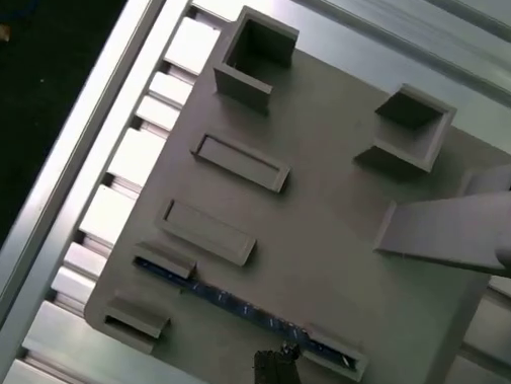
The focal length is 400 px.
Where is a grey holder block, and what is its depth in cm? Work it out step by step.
Position in the image: (263, 42)
Opposite edges: (235, 99), (274, 20)
Size in pixels = sqrt((274 - 235)^2 + (99 - 20)^2) = 88 px
Physical size ≈ 4.8 cm
Depth = focal length * physical size / size in pixels = 400 * 4.8 / 88 = 21.8 cm
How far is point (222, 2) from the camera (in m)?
0.255
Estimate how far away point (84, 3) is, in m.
1.077
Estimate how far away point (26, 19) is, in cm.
107.2
